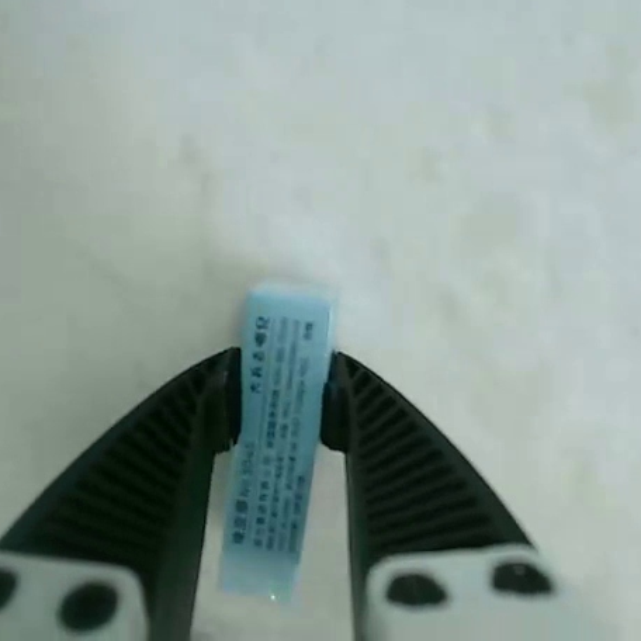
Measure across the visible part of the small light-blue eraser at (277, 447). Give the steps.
Actual size ~ 6.8 cm
Edge pixels: (264, 595), (291, 289)
Size in pixels = sqrt((291 - 264)**2 + (595 - 289)**2) = 307 px
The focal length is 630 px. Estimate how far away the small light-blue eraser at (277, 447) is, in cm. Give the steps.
Depth = focal length * actual size / size in pixels = 630 * 6.8 / 307 = 14.0 cm
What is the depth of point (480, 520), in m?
0.093
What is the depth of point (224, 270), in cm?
14.9
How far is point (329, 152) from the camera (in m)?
0.142
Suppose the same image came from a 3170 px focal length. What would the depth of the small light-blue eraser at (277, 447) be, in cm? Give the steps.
Depth = focal length * actual size / size in pixels = 3170 * 6.8 / 307 = 70.2 cm
